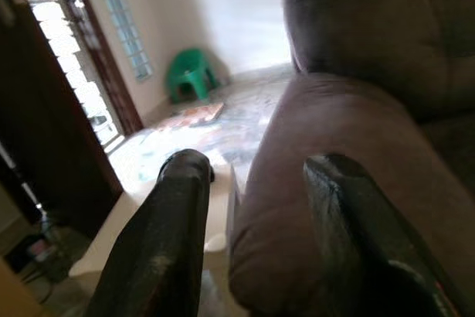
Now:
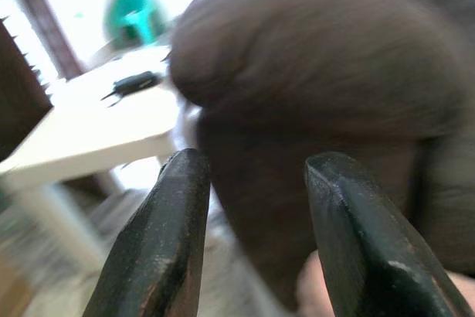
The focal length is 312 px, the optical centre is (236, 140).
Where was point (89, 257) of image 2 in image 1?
out of view
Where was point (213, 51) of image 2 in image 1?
[274, 294]
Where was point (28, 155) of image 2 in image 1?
[98, 255]
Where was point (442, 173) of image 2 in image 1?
out of view
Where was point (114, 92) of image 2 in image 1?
hidden
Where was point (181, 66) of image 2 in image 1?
[245, 298]
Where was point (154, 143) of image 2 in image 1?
[209, 259]
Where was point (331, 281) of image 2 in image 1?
on the gripper
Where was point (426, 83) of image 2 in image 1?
out of view
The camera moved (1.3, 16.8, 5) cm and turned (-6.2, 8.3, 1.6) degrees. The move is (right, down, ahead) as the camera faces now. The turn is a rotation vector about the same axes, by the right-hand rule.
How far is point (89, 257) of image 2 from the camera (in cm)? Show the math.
Same point in image 1: out of view, so can't triangulate
Depth by eye ≈ 77.4 cm
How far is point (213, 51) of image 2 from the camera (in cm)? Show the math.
Same point in image 1: (274, 294)
Lens distortion: small
Without the rotation = (274, 294) rotated by (6.2, -8.3, -1.6) degrees = (231, 253)
Shift in y = 253 − 51 = 202 px
Pixels from centre = 253 − 140 = 113 px
Depth = (focal length × move down − pixels from centre × move ahead) / shift = (312 × 16.8 − 113 × 5) / 202 = (5241.6 − 565) / 202 = 4676.6 / 202 = 23.2 cm
